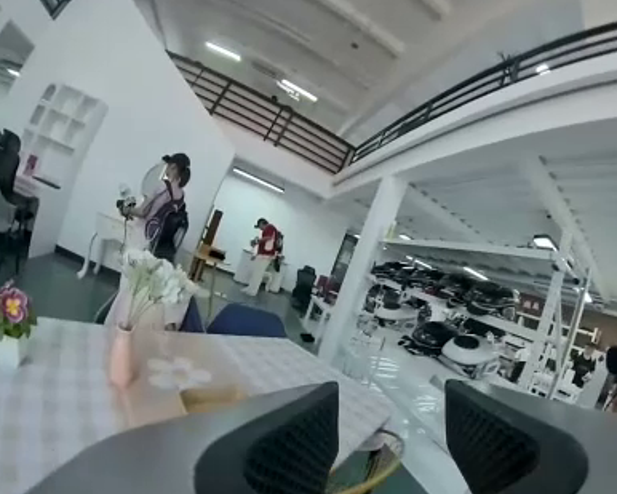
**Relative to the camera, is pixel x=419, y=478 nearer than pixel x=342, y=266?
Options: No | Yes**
Yes

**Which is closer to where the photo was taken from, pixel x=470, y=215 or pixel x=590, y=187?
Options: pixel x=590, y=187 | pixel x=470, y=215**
pixel x=590, y=187

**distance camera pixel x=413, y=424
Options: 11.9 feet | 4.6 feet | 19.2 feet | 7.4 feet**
4.6 feet

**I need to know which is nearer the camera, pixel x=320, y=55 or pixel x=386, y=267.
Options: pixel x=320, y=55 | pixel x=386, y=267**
pixel x=386, y=267

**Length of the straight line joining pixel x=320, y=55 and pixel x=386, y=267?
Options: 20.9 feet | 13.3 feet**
20.9 feet

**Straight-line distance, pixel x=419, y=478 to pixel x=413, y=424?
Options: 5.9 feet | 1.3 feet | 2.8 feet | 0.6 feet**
1.3 feet

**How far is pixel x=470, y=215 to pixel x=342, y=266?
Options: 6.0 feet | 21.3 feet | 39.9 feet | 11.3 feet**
11.3 feet

